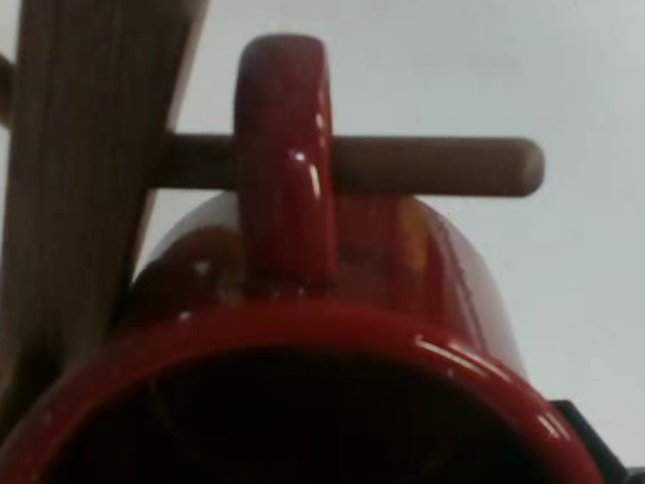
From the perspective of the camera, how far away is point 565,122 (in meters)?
0.577

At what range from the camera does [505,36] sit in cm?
59.5

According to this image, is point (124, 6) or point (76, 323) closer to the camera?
point (124, 6)

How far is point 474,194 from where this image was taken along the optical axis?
161 mm

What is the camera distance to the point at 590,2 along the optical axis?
0.628 metres

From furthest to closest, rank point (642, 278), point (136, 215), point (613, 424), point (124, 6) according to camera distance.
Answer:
point (642, 278) → point (613, 424) → point (136, 215) → point (124, 6)

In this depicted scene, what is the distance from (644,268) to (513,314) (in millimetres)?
87

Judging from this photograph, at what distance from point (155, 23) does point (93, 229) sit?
0.046 m

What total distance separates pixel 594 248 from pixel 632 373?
0.070 m

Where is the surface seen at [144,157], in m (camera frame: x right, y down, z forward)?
(-0.027, -0.013, 0.162)

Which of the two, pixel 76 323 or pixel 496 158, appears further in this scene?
pixel 76 323

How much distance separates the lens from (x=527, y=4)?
24.08 inches

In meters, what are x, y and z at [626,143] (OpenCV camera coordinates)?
(0.172, -0.056, 0.582)

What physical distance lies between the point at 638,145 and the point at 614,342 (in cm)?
13.0

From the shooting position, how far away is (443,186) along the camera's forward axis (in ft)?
0.529

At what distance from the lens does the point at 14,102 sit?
15.8 cm

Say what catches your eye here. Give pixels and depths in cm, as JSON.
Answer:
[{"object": "horizontal wooden peg", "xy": [419, 165], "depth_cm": 16.2}]

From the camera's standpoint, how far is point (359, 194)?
0.542ft
